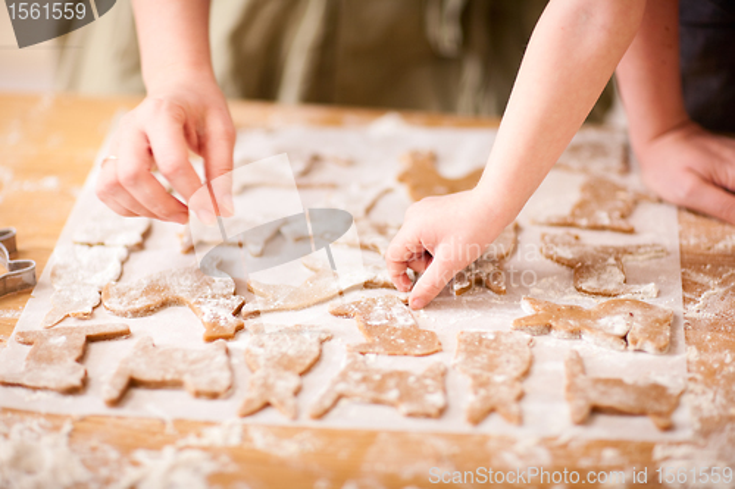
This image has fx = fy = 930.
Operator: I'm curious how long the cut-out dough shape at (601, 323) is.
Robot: roughly 8.5 cm
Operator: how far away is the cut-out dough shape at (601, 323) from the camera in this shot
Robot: roughly 50.4 cm
